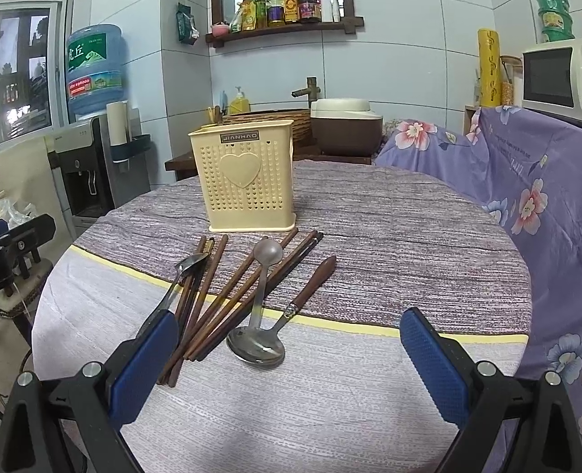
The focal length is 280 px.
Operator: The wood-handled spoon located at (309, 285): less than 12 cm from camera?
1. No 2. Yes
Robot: 1. No
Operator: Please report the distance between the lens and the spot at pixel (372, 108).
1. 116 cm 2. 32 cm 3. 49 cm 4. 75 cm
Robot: 1. 116 cm
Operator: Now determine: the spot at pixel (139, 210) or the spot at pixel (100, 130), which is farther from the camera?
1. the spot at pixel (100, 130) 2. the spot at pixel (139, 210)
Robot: 1. the spot at pixel (100, 130)
